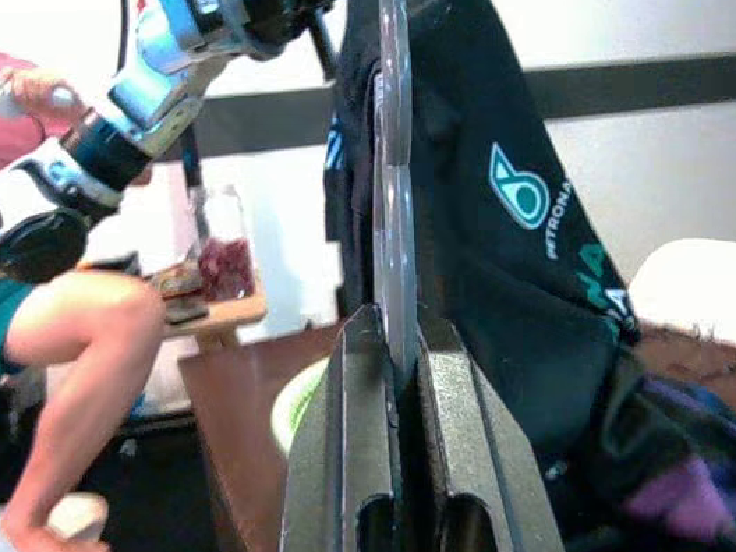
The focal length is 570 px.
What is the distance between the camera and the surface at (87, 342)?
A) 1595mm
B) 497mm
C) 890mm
C
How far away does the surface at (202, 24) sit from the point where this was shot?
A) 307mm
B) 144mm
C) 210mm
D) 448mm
A
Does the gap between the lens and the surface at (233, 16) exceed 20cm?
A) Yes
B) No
A
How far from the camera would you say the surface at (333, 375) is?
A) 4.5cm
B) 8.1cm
B
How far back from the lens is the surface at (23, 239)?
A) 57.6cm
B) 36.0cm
B
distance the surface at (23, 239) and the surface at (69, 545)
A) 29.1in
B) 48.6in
A
